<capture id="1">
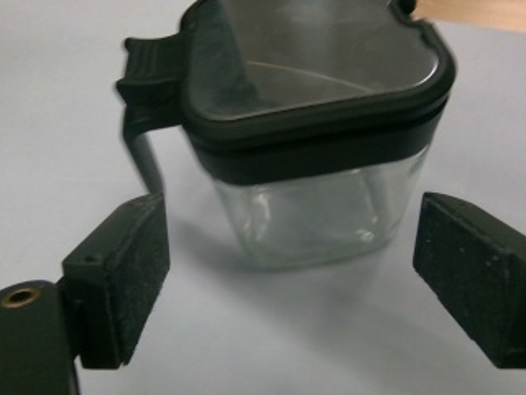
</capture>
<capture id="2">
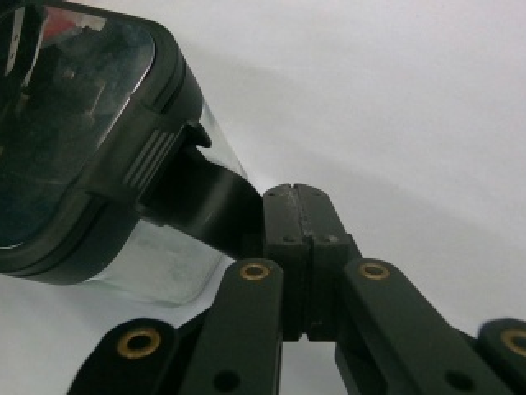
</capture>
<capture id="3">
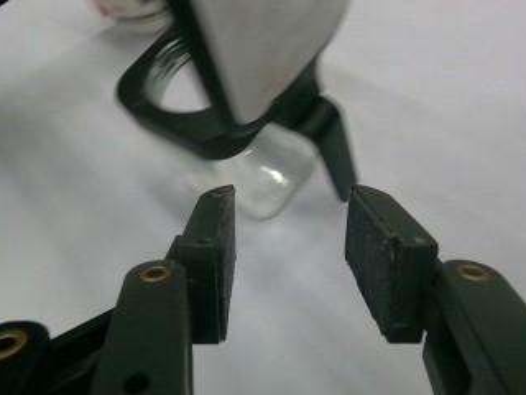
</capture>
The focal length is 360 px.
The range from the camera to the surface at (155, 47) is 17.2 centimetres.
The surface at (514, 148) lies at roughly 18.6 centimetres from the camera.
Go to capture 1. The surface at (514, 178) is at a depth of 16.4 centimetres.
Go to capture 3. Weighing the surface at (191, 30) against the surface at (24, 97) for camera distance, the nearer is the surface at (191, 30).
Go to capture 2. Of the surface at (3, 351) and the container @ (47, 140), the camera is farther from the surface at (3, 351).
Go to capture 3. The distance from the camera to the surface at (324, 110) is 13.6 centimetres.
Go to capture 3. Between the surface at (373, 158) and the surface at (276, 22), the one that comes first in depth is the surface at (276, 22).
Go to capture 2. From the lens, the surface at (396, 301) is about 6.1 centimetres away.
